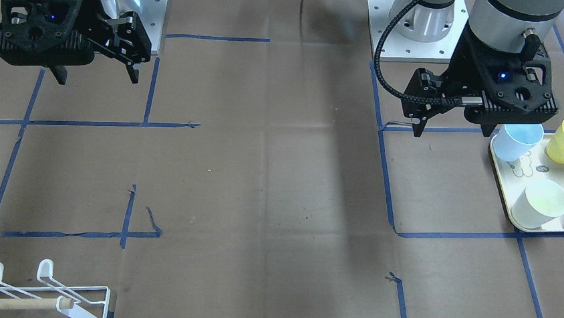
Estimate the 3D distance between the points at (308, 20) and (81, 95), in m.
0.541
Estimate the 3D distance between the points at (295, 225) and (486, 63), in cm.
50.3
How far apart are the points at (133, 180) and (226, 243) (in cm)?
22.7
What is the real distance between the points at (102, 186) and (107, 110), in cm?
18.1
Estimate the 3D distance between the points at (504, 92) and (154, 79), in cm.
79.3
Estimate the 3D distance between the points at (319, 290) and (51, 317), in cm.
44.3
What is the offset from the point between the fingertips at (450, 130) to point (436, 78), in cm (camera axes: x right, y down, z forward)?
-4.4, -5.1, -8.8
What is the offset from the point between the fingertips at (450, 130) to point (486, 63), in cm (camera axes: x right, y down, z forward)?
-1.8, -5.2, -16.5
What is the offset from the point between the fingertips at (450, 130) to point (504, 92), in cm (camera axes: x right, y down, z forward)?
-0.8, -2.2, -18.1
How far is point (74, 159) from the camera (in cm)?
91.1
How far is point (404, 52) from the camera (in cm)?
108.1
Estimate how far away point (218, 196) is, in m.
0.888
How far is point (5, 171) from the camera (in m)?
0.897
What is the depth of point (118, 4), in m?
1.035
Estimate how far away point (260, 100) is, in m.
1.001
